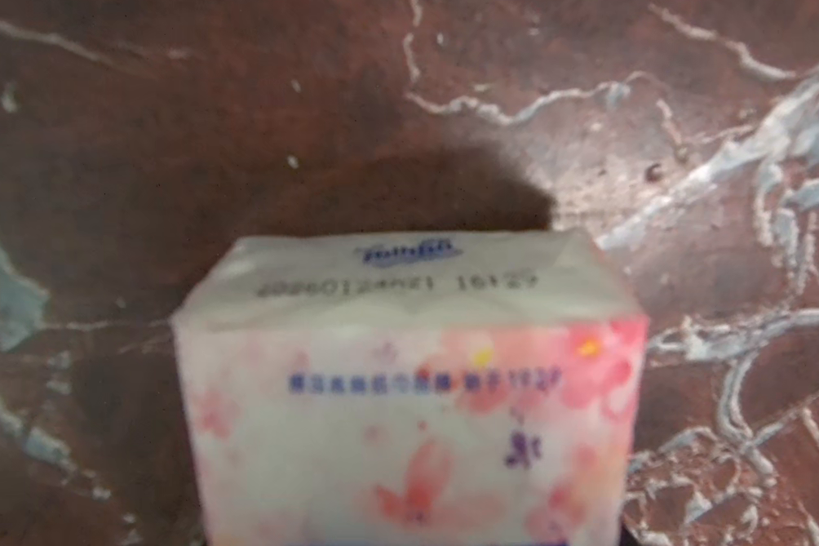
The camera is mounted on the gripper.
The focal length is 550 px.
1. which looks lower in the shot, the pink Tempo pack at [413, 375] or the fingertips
the fingertips
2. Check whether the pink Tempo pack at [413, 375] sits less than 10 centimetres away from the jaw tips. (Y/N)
Y
